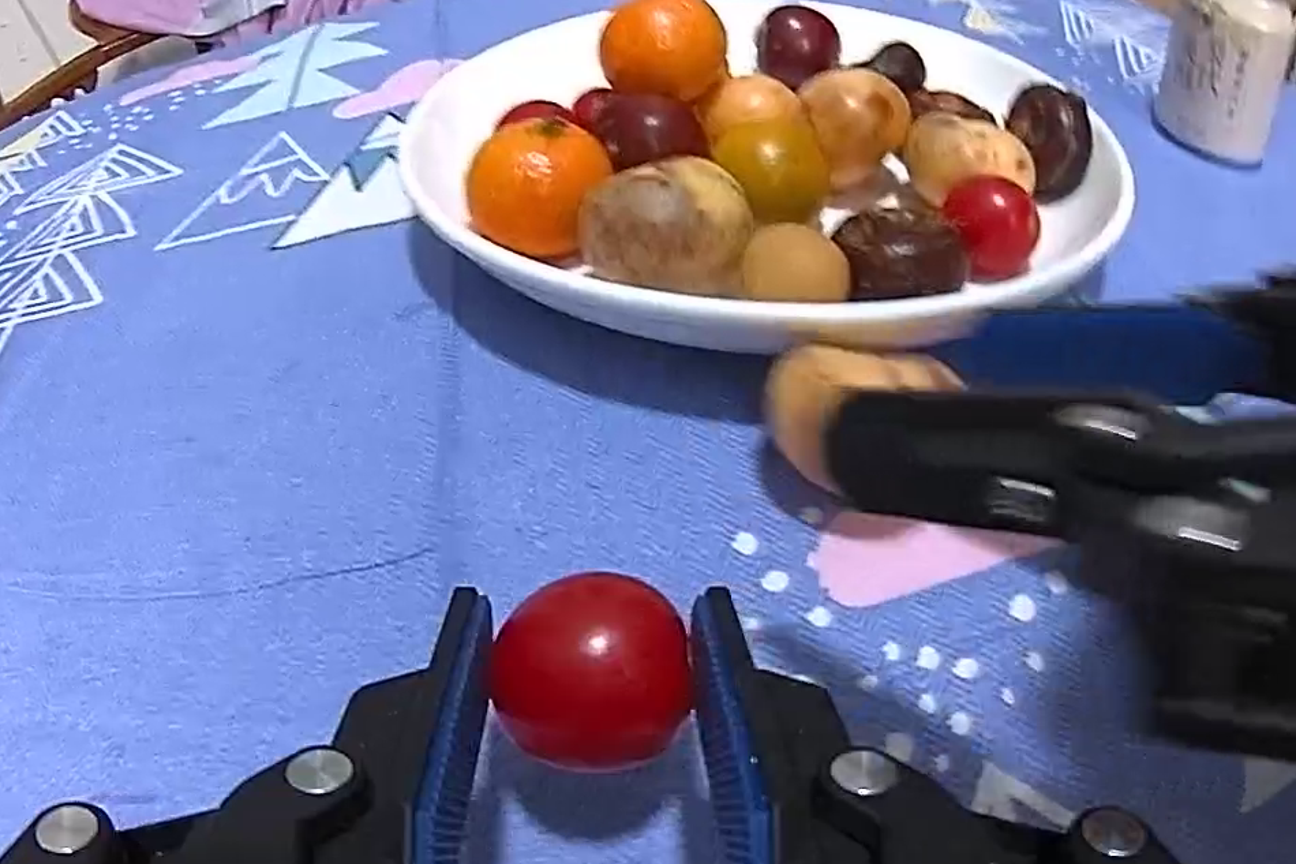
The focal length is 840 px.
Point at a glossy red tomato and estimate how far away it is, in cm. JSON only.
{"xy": [588, 669], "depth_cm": 10.9}
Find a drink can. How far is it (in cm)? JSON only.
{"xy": [1232, 34], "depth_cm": 26.6}
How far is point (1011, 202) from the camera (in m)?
0.219
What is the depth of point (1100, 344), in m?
0.131
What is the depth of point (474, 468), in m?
0.211
